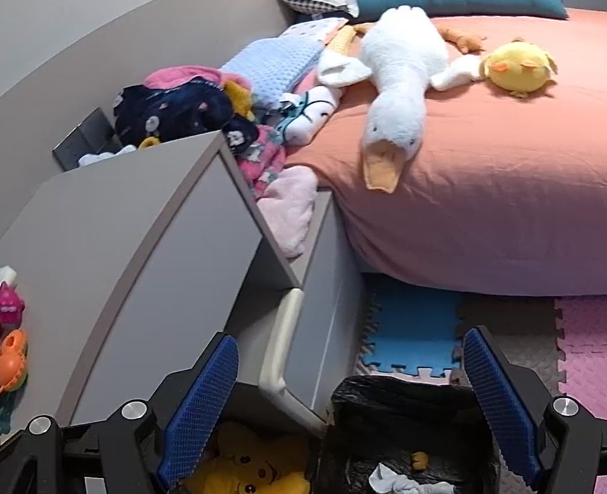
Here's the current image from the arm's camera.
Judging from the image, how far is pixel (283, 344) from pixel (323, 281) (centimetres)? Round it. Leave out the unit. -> 21
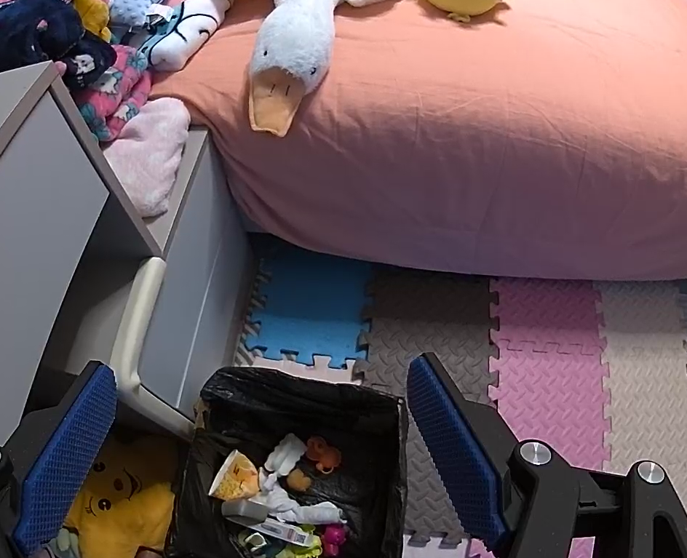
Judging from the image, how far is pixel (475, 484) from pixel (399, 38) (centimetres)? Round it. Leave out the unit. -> 84
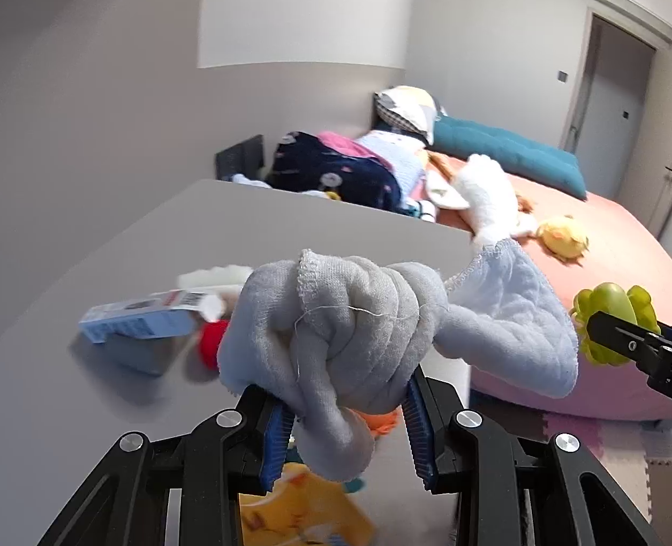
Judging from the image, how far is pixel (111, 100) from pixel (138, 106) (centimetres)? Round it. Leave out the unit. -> 5
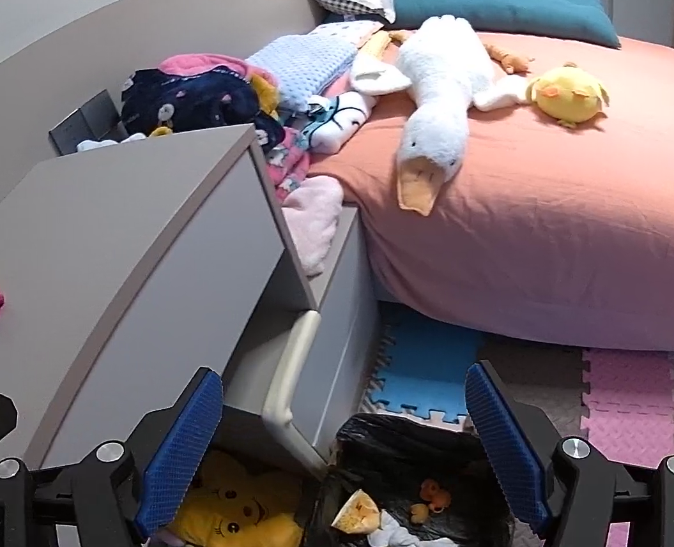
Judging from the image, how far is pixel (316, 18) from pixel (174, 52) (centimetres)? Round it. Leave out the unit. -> 100
